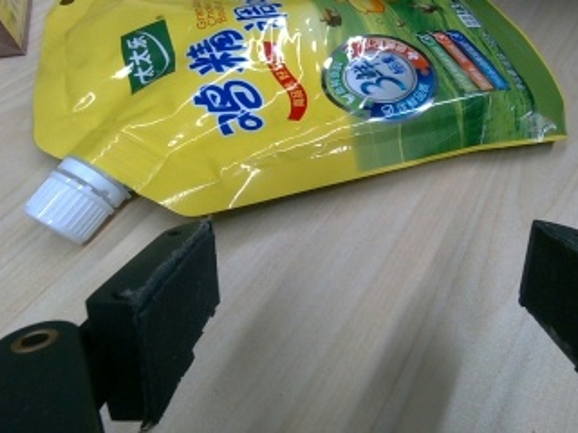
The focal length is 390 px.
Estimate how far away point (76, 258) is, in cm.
12.8
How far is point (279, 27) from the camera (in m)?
0.150
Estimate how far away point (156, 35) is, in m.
0.152
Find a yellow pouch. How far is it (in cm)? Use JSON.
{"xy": [230, 103], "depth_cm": 13.6}
